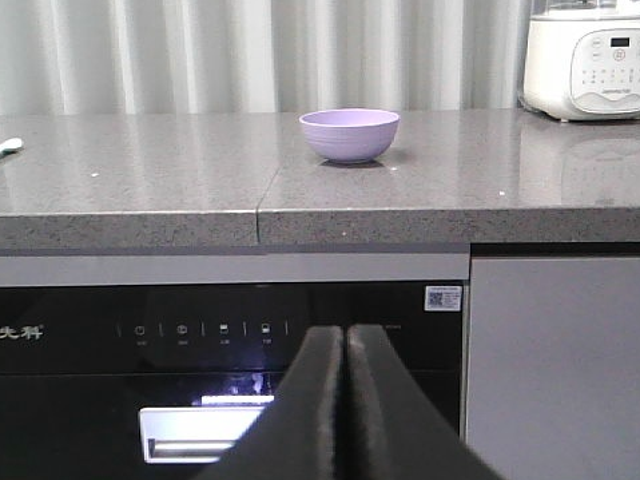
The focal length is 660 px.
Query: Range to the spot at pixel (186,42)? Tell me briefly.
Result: Seen from the camera, the spot at pixel (186,42) lies at a depth of 4.2ft.
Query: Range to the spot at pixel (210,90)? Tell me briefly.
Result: Seen from the camera, the spot at pixel (210,90) lies at a depth of 4.3ft.
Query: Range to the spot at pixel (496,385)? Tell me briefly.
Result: Seen from the camera, the spot at pixel (496,385) lies at a depth of 2.5ft.
